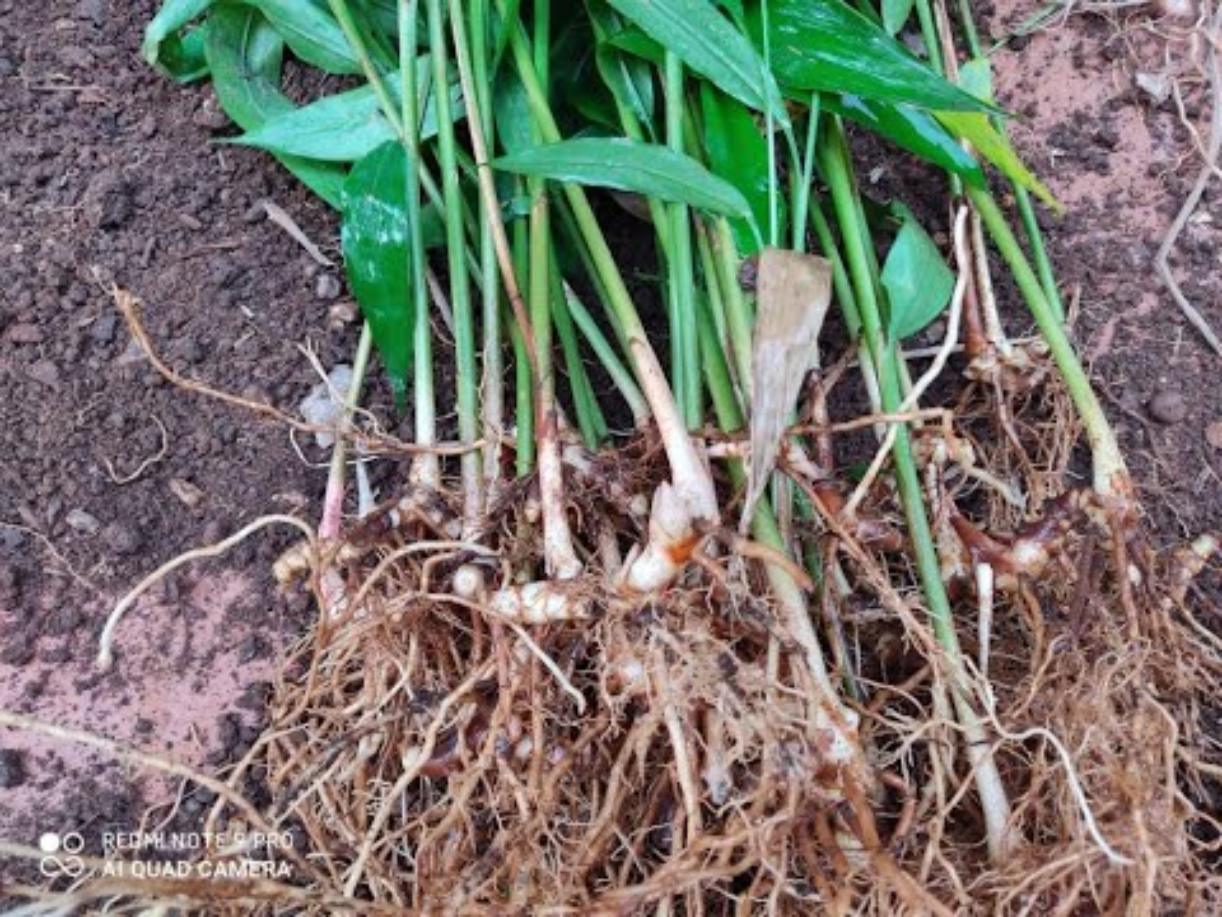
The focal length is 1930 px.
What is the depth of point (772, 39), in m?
0.891
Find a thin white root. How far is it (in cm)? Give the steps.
Location: (927, 373)
Endpoints: (851, 518), (966, 207)
Apparent span = sqrt((966 - 851)^2 + (518 - 207)^2) = 332 px
True span ≈ 15.0 cm
Distance from the camera = focal length * true span / apparent span = 1930 * 15.0 / 332 = 87.2 cm
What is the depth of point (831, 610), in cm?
82.8
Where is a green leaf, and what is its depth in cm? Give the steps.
Location: (383, 255)
Endpoints: (372, 154), (400, 406)
Apparent span = sqrt((400 - 372)^2 + (406 - 154)^2) = 254 px
True span ≈ 11.7 cm
Distance from the camera = focal length * true span / apparent span = 1930 * 11.7 / 254 = 88.9 cm
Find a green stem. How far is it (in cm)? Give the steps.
Location: (887, 383)
Endpoints: (831, 123), (953, 658)
Apparent span = sqrt((953 - 831)^2 + (658 - 123)^2) = 549 px
True span ≈ 25.2 cm
Distance from the camera = focal length * true span / apparent span = 1930 * 25.2 / 549 = 88.6 cm
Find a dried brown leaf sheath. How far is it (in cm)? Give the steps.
Location: (782, 352)
Endpoints: (744, 523), (800, 253)
Apparent span = sqrt((800 - 744)^2 + (523 - 253)^2) = 276 px
True span ≈ 10.8 cm
Distance from the camera = focal length * true span / apparent span = 1930 * 10.8 / 276 = 75.5 cm
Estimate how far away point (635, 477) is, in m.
0.839
